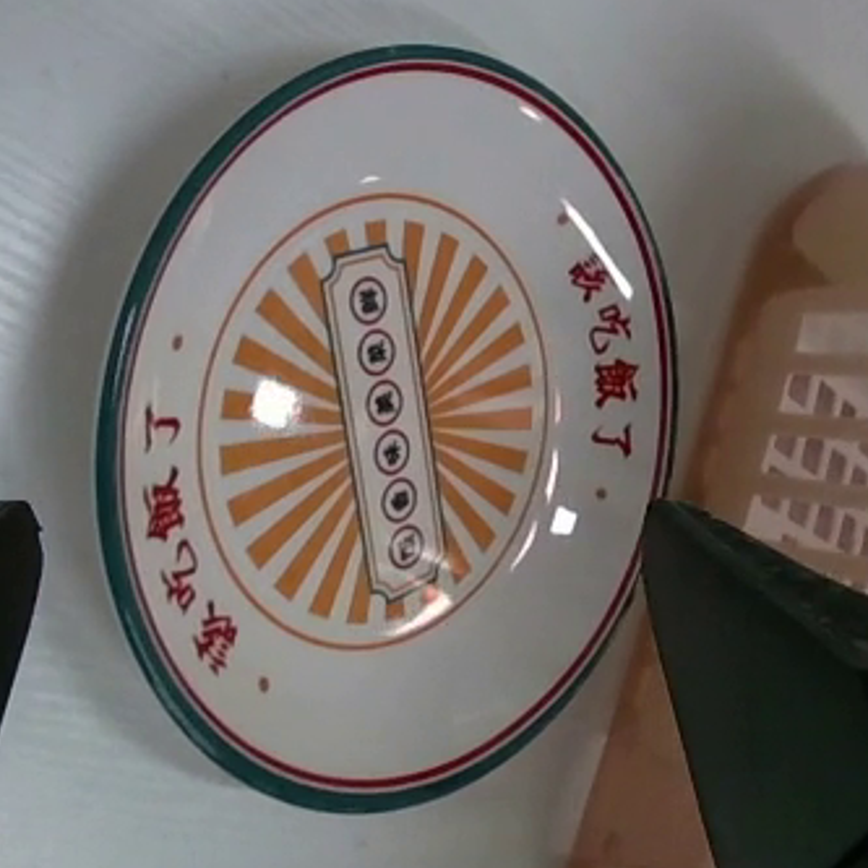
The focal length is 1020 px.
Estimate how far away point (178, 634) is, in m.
0.233
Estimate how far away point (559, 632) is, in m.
0.319
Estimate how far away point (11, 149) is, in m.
0.211
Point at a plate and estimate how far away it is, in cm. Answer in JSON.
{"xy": [392, 389], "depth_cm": 28.1}
